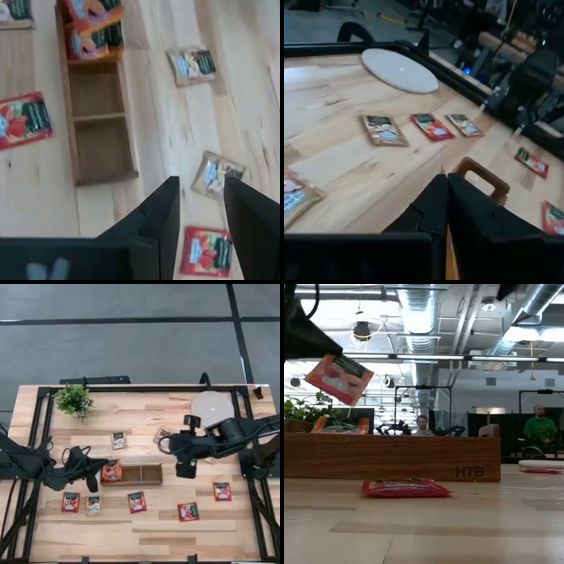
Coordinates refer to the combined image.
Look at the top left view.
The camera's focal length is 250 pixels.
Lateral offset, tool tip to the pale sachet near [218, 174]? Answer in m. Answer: Around 0.050 metres to the right.
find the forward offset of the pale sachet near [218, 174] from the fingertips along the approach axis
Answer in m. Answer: 0.251 metres in the pointing direction.
